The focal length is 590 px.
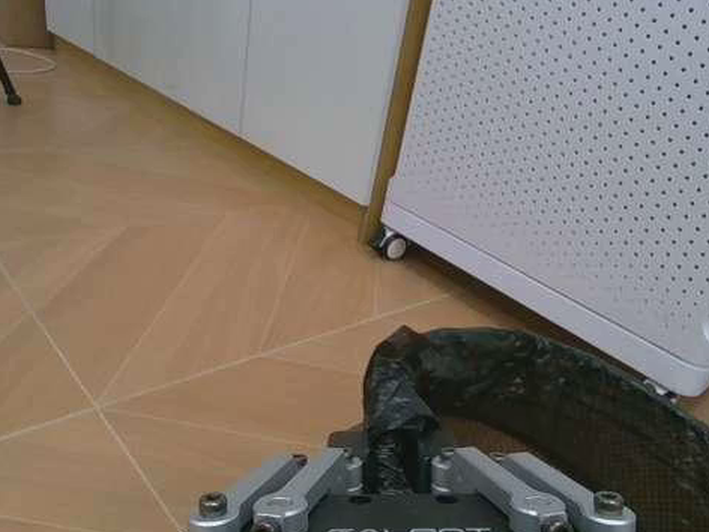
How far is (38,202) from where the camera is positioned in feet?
3.38

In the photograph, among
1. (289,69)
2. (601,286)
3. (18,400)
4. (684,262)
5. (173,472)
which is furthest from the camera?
(289,69)

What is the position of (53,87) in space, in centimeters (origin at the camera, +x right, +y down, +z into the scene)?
(-83.1, -48.9, 166.5)

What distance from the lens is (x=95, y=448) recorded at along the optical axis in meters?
0.56

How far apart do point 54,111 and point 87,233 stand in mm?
696

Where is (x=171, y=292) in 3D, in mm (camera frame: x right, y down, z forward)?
(-259, 38, 840)

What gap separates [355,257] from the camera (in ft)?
3.36

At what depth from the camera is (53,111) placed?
1.48 metres

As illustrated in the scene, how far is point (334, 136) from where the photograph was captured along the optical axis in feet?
3.49

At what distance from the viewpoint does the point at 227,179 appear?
4.098ft

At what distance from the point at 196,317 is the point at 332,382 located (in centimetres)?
21.3

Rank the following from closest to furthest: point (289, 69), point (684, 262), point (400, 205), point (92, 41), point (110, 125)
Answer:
point (684, 262)
point (400, 205)
point (289, 69)
point (110, 125)
point (92, 41)

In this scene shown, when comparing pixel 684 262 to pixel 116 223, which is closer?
pixel 684 262

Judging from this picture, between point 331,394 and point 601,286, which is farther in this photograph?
point 601,286

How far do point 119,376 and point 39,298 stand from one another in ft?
0.67

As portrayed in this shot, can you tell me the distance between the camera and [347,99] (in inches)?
40.20

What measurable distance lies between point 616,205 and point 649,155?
6.8 cm

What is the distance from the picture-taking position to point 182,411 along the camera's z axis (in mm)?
627

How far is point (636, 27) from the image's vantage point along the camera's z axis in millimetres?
676

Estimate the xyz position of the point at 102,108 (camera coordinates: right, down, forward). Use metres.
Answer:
(-0.652, -0.405, 1.563)

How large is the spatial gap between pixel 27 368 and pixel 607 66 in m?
0.75

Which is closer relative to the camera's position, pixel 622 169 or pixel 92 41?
pixel 622 169

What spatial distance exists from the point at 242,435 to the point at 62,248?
1.578ft
